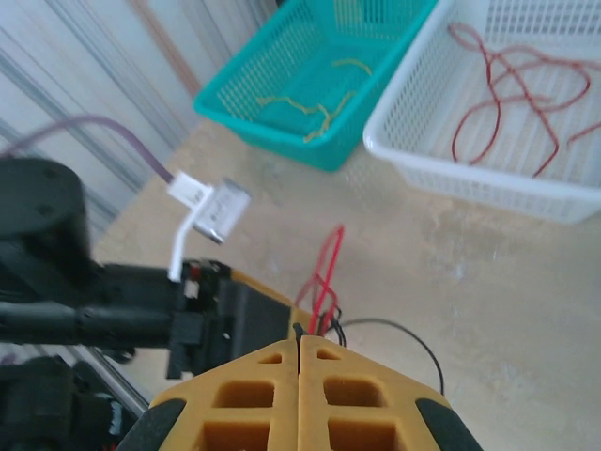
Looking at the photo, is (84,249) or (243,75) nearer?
(84,249)

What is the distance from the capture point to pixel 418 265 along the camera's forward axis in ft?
1.394

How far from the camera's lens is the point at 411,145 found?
48.1 centimetres

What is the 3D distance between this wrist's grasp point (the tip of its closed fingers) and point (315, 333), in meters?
0.166

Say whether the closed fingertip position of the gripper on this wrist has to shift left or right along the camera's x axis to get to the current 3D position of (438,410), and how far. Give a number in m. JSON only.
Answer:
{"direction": "right", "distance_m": 0.022}

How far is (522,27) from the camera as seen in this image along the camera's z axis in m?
0.522

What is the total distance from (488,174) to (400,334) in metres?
0.184

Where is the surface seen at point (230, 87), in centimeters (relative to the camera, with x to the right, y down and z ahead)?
(-11.0, -22.0, 59.9)

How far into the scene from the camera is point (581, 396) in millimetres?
316

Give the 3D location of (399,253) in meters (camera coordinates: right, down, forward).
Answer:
(0.121, 0.036, 0.441)

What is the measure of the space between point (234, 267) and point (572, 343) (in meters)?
0.384

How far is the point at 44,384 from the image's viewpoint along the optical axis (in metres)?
0.351

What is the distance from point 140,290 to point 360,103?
0.333 m

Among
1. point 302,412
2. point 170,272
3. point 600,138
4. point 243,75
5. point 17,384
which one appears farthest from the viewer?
point 243,75

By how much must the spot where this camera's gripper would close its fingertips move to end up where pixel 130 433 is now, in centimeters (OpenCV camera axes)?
(-2.6, -0.2, -3.9)

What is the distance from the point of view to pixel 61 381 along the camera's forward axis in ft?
1.191

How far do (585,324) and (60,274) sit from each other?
42.6 centimetres

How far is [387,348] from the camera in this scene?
38.9 cm

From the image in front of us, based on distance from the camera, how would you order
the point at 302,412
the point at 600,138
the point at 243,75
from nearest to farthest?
the point at 302,412 < the point at 600,138 < the point at 243,75

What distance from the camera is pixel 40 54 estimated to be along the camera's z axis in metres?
0.538

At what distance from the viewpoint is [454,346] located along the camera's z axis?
36.8cm

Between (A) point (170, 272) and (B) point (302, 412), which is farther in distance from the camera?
(A) point (170, 272)

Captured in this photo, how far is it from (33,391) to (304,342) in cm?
37.8

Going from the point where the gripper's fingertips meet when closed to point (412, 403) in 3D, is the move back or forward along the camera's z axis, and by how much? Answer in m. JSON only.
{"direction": "back", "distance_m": 0.032}

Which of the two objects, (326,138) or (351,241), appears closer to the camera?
(326,138)

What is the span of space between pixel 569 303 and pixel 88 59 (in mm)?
728

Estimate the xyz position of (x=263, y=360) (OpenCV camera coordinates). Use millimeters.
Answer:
(-8, 30, 80)
